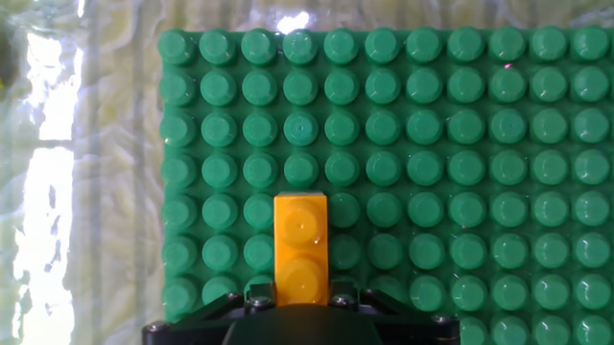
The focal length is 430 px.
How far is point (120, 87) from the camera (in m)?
0.39
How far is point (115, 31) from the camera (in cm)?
39.2
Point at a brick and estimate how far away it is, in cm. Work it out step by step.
Location: (301, 239)
Edge pixels: (275, 249), (328, 248)
Apparent size = sqrt((328 - 275)^2 + (249 - 248)^2) = 53 px
Real size: about 3.1 cm
Depth = focal length * real size / apparent size = 430 * 3.1 / 53 = 25.2 cm
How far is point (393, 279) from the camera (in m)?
0.33
